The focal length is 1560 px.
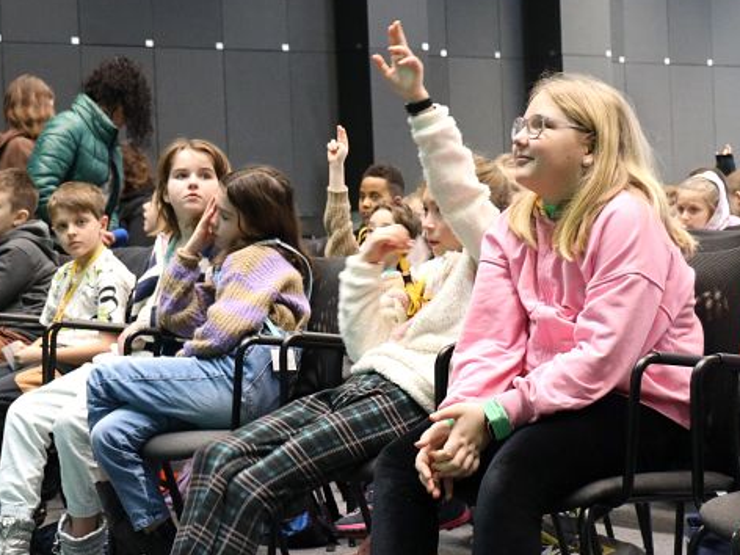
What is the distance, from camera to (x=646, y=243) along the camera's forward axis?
105 inches

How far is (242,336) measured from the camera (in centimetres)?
352

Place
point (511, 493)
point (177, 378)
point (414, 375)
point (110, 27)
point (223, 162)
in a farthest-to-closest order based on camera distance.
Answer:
point (110, 27) → point (223, 162) → point (177, 378) → point (414, 375) → point (511, 493)

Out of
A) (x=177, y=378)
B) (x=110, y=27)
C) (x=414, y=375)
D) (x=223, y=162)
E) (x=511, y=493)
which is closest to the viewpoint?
(x=511, y=493)

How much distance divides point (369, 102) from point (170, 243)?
4697 mm

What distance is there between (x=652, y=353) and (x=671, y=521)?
2054 millimetres

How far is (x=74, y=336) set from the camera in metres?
4.29

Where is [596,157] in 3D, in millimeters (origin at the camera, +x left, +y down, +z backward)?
(-396, -210, -2792)

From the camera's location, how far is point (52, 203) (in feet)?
14.7

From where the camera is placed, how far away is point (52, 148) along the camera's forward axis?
527 centimetres

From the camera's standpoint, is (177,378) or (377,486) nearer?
(377,486)

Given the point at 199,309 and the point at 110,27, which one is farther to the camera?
the point at 110,27

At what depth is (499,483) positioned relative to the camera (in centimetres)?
248

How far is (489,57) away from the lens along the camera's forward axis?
9612 millimetres

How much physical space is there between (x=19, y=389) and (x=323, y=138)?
16.0ft

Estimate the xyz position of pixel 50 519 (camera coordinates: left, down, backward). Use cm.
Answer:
(95, 72, -456)

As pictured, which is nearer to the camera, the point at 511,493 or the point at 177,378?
the point at 511,493

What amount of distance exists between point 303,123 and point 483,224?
5.75 m

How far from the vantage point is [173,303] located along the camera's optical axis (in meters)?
3.73

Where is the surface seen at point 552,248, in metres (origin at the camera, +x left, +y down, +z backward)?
(-0.32, -0.05, -2.78)

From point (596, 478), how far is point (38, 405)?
1.80 metres

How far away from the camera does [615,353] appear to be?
2597 mm

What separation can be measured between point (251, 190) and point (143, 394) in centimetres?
54
